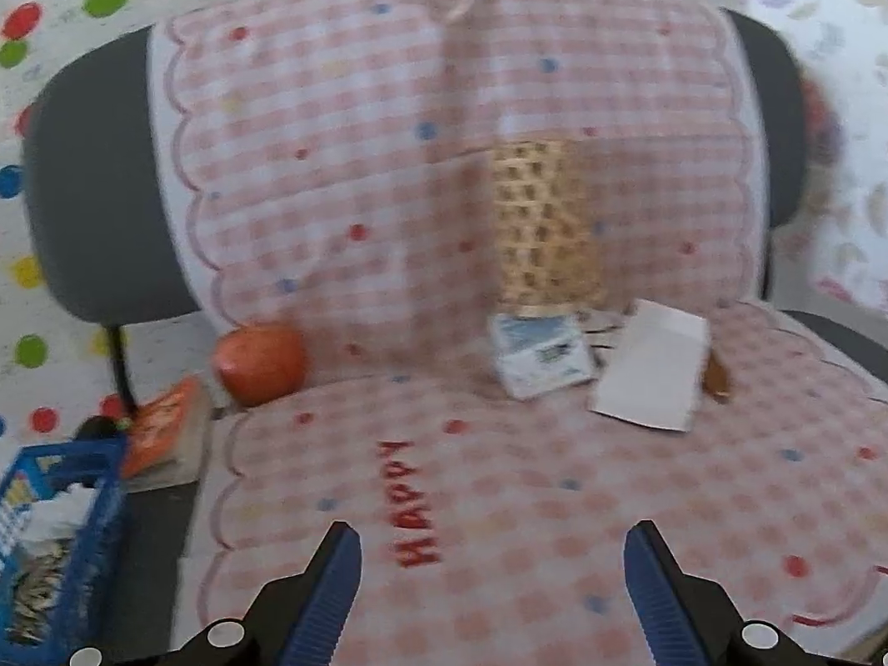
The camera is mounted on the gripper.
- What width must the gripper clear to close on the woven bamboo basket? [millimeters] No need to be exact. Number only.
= 73
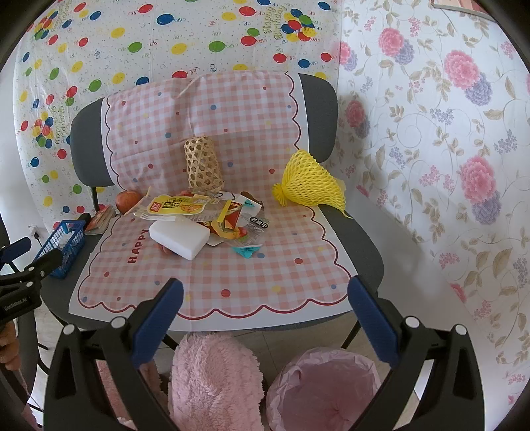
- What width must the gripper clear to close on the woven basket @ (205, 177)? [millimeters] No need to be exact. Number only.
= 75
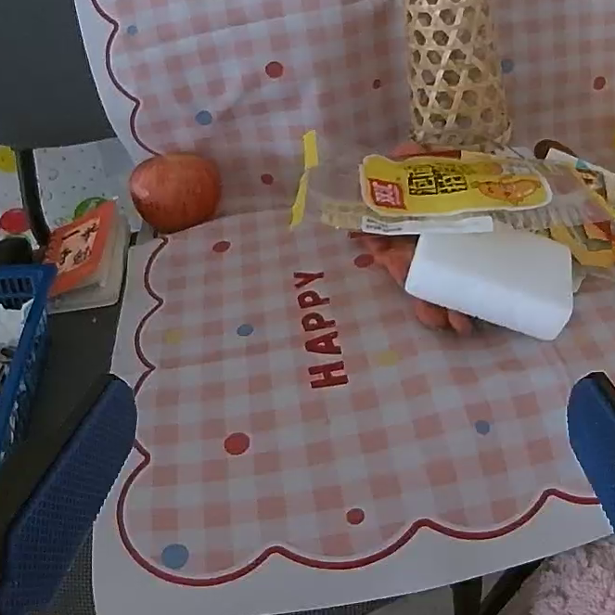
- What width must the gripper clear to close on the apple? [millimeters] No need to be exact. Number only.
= 80
